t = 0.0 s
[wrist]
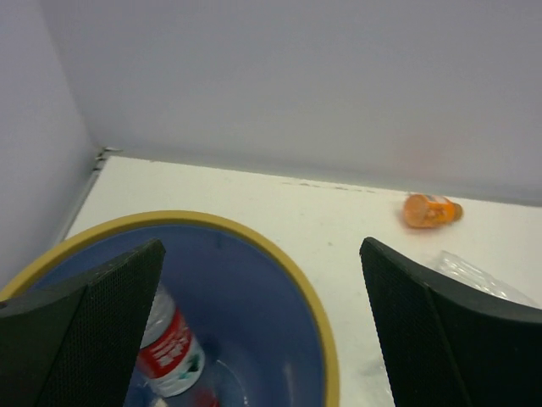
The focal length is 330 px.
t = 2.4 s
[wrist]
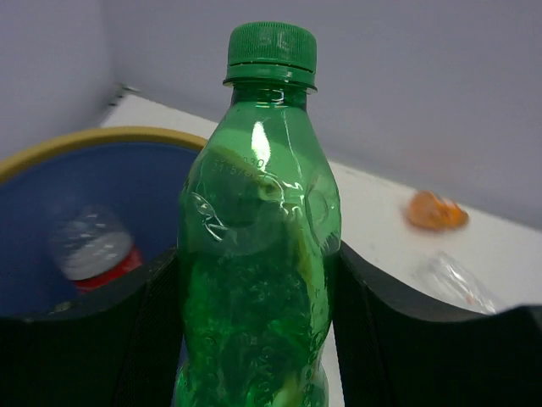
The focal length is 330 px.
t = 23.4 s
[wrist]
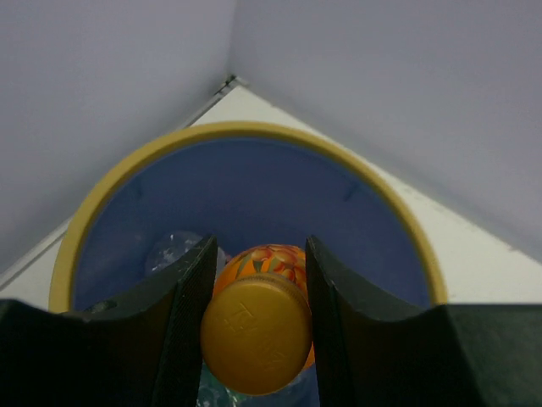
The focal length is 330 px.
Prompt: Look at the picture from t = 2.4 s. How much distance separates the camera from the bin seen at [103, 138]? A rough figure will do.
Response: About 27 centimeters

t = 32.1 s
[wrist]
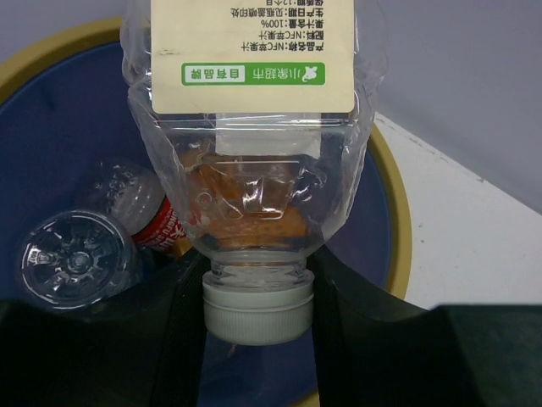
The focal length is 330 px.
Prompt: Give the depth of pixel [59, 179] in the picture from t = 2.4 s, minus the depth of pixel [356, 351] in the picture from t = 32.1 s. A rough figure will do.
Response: 21 centimeters

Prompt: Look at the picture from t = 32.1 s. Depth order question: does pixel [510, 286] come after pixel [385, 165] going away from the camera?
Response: Yep

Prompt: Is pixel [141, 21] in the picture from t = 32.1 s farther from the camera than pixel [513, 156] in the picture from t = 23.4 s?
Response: Nope

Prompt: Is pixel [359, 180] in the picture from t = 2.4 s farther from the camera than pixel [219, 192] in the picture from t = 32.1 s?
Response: Yep

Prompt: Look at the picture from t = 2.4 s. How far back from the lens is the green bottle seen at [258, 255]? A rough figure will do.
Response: About 10 centimeters

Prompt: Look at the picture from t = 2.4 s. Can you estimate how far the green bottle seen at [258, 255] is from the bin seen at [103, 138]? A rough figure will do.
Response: About 23 centimeters

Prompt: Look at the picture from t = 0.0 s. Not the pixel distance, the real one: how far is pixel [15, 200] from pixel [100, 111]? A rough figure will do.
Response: About 24 centimeters

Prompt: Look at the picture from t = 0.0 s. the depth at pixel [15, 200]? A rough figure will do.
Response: About 50 centimeters

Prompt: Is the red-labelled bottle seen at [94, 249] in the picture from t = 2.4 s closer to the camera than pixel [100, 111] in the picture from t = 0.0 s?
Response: Yep

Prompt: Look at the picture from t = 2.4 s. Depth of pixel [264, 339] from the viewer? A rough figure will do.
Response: About 10 centimeters

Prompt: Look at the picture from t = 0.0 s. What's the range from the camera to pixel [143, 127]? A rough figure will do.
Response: About 67 centimeters

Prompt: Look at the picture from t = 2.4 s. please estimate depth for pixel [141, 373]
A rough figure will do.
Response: About 8 centimeters

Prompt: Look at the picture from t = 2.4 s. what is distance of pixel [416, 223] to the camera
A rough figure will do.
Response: About 63 centimeters

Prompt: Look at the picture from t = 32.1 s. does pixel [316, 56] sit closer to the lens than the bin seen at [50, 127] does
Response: Yep

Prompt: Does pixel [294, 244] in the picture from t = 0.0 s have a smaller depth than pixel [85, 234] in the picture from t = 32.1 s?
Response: Nope

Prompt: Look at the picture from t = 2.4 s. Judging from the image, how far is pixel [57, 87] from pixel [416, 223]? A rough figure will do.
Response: About 68 centimeters

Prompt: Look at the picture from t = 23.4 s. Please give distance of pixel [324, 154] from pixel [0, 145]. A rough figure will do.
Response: About 34 centimeters

